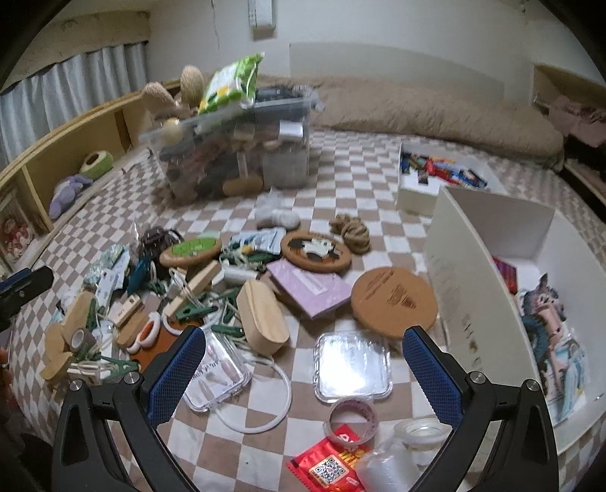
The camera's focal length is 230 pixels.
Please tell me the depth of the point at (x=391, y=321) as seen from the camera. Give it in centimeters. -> It's roughly 20.8 centimeters from the lens.
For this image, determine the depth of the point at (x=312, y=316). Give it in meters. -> Estimated at 0.219 meters.
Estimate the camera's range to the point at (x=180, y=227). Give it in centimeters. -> The camera is 41.5 centimeters from the point at (x=180, y=227).
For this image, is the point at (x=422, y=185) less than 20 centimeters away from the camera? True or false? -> false
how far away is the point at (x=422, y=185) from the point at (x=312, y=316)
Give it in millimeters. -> It comes to 419 millimeters.
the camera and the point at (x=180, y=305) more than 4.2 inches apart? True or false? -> true
